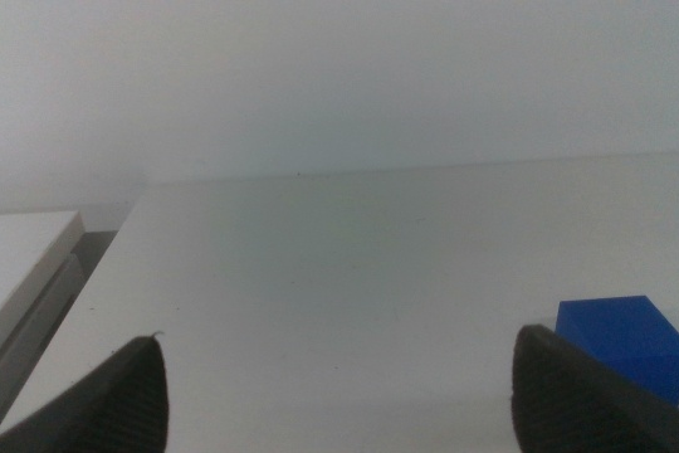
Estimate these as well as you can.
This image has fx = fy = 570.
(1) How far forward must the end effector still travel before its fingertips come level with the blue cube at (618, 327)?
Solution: Along where the gripper points, the separation between its tips and the blue cube at (618, 327) is 6.2 in.
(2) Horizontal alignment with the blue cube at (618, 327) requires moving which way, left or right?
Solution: To line up with the blue cube at (618, 327), the gripper must shift right.
